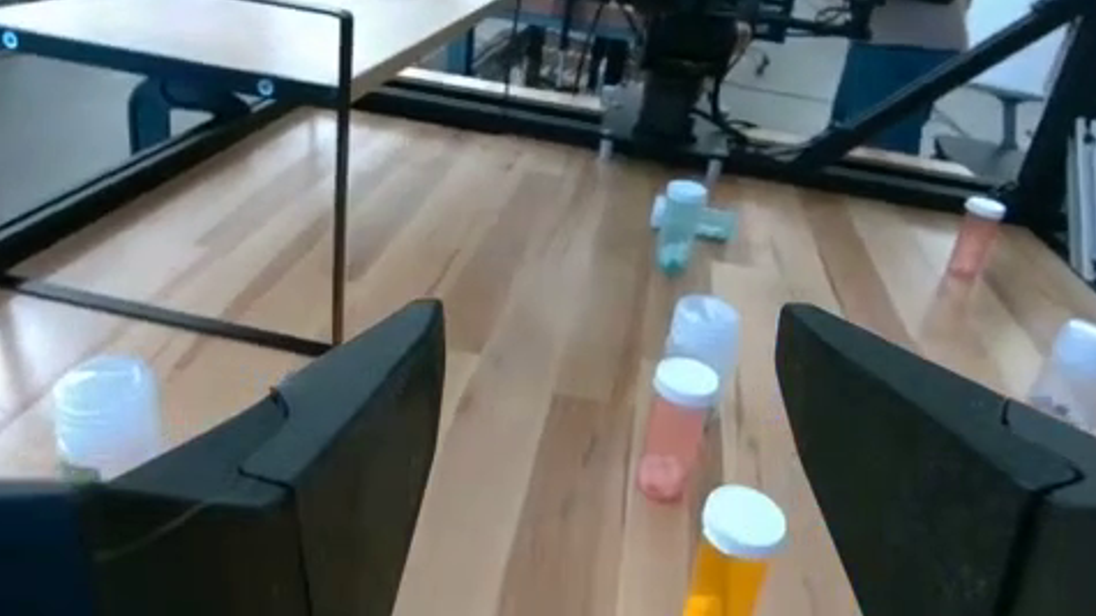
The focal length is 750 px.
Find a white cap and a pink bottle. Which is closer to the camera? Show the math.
White cap: pixel (741, 513), depth ≈ 24.7 cm
Pink bottle: pixel (684, 384), depth ≈ 31.1 cm
Compare the depths: 24.7 < 31.1
Closer to the camera: white cap
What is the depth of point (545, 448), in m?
0.352
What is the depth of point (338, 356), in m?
0.085
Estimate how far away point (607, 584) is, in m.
0.289
